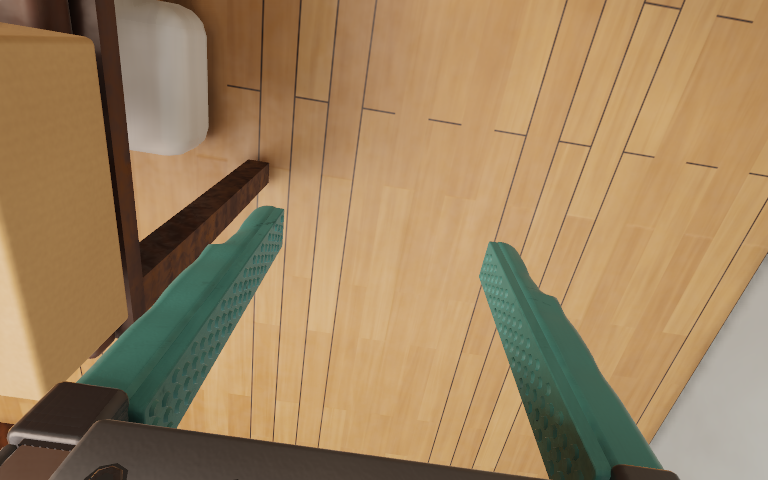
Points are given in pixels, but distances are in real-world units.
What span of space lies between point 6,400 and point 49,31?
1.91m

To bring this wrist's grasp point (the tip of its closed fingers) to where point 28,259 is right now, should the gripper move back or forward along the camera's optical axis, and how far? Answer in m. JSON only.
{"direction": "forward", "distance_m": 0.159}

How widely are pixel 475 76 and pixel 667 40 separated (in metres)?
0.47

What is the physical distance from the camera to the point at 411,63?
1.06 metres

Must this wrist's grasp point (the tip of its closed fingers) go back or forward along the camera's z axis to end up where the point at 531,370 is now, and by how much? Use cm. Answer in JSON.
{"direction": "back", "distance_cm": 5.9}

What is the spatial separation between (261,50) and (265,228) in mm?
1070

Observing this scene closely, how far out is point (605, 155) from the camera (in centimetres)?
114.6

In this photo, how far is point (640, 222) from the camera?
4.020 feet

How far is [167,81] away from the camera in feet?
3.02

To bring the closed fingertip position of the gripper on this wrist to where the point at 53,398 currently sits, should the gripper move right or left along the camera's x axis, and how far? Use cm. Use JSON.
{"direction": "left", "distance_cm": 5.4}

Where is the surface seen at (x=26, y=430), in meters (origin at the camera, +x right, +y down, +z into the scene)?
(-0.054, 0.029, 0.063)

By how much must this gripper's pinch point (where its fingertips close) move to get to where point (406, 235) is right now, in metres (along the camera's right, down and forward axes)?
(0.068, -0.015, 1.099)

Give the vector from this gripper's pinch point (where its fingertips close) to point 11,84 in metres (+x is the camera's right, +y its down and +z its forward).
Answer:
(-0.258, -0.109, 0.121)

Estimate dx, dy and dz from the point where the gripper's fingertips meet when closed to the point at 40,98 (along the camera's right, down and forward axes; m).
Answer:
(-0.259, -0.108, 0.147)

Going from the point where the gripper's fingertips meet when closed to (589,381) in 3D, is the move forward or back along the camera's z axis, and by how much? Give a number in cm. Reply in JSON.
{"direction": "back", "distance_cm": 7.1}

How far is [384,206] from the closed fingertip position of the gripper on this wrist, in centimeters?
106.6

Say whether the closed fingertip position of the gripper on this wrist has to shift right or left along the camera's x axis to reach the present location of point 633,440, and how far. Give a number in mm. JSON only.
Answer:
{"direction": "right", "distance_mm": 49}

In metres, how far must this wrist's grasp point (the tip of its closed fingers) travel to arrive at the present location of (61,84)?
0.33

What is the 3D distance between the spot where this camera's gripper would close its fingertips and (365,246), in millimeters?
1121

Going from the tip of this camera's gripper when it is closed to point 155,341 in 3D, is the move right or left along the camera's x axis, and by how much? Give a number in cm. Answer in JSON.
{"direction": "left", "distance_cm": 4.7}
